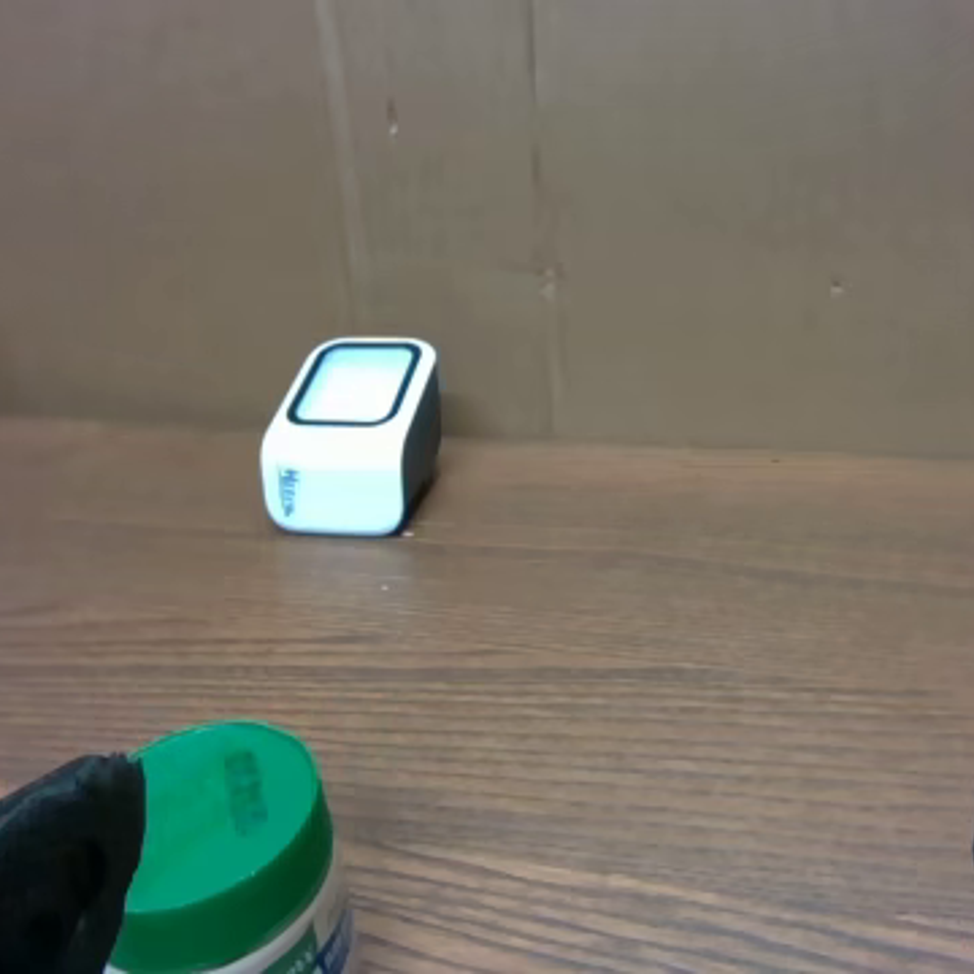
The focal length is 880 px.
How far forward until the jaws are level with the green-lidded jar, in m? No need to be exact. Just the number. 0.08
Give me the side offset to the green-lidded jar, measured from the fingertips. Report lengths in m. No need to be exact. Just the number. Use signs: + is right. -0.08
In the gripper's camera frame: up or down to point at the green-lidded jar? down
